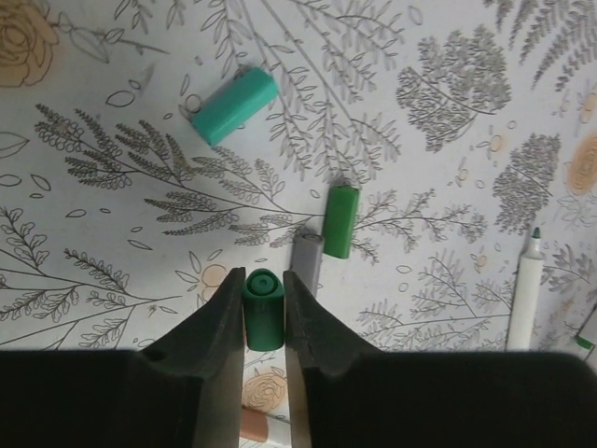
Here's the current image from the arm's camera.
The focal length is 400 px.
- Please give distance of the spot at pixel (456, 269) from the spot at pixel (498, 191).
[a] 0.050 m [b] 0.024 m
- a
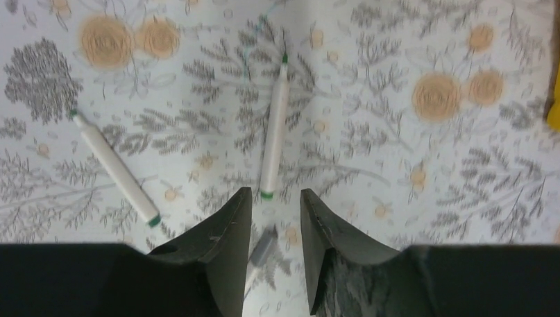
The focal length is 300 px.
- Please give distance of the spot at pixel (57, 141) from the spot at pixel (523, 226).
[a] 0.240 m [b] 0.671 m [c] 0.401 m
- c
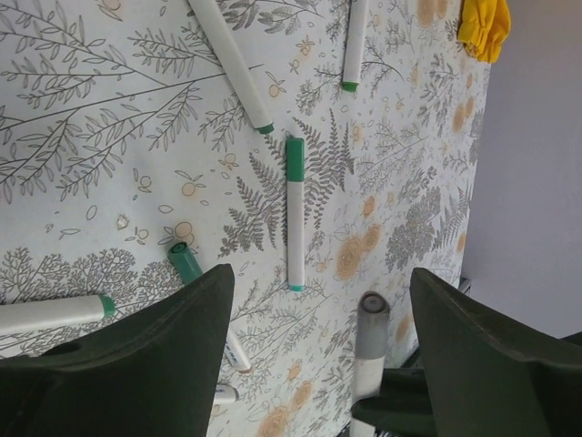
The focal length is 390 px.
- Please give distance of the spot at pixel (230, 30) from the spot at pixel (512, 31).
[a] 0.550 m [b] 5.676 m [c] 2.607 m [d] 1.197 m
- a
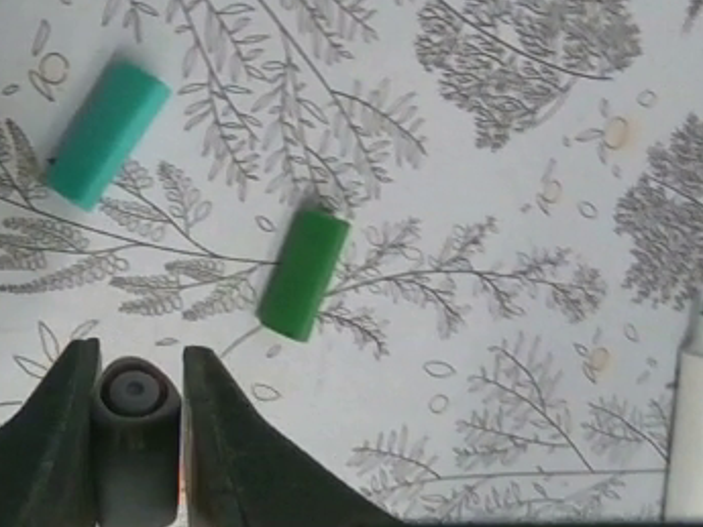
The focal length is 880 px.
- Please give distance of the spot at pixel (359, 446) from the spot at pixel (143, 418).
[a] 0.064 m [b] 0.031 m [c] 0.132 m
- c
